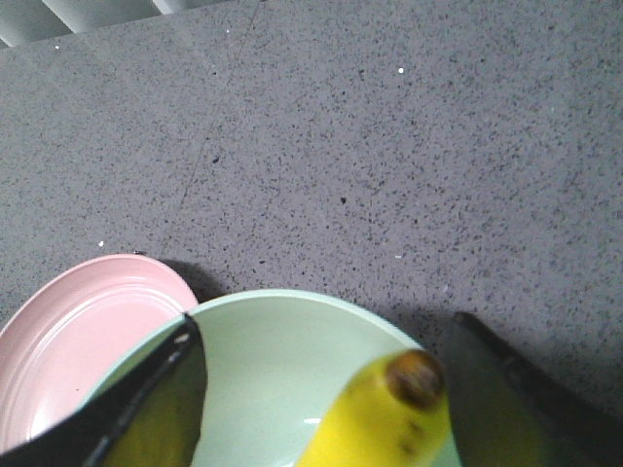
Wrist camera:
Query: So how far is the spot at [102, 130] from the spot at [354, 138]?
A. 28.2 centimeters B. 58.0 centimeters
Result: A.
Query: Can you estimate how far the spot at [88, 445] is from the spot at [142, 35]?
A. 183.6 centimeters B. 102.4 centimeters C. 57.1 centimeters D. 31.9 centimeters
Result: C.
Query: How far is the spot at [334, 117] to the spot at [330, 361]?
A. 37.0 centimeters B. 21.4 centimeters C. 64.0 centimeters
Result: B.
Query: I need to know if the spot at [102, 130] is closer than 80 centimeters to the camera.
A. No B. Yes
Result: B.
Query: Is the spot at [201, 16] less than 30 centimeters away from where the picture was taken?
A. No B. Yes
Result: A.
Query: Is the spot at [354, 138] out past 70 centimeters from the camera?
A. No B. Yes
Result: A.
Query: What's the camera depth reading for the spot at [142, 35]?
A. 55.5 centimeters B. 124.4 centimeters C. 83.1 centimeters D. 37.1 centimeters
Result: A.
Query: Which one's nearer, the spot at [334, 117] or the spot at [88, 445]?
A. the spot at [334, 117] B. the spot at [88, 445]
Result: B.
